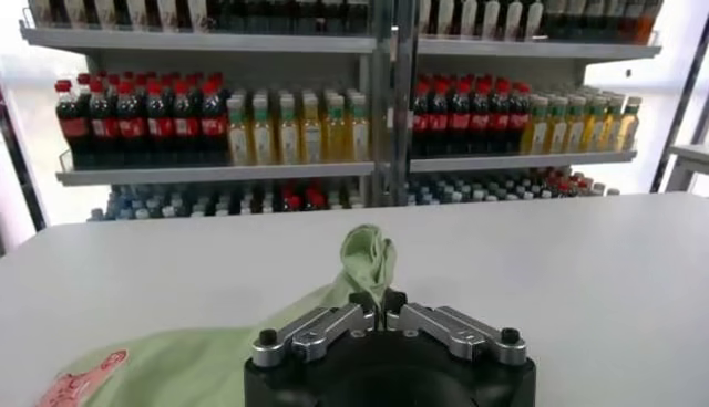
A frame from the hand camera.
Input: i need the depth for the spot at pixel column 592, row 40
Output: 120.0 cm
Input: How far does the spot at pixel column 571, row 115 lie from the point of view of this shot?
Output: 125.2 cm
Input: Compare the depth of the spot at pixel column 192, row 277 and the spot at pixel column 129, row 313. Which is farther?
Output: The spot at pixel column 192, row 277
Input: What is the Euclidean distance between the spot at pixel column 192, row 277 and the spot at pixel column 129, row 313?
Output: 7.6 cm
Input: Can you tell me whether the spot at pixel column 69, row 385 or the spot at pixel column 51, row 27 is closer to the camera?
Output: The spot at pixel column 69, row 385
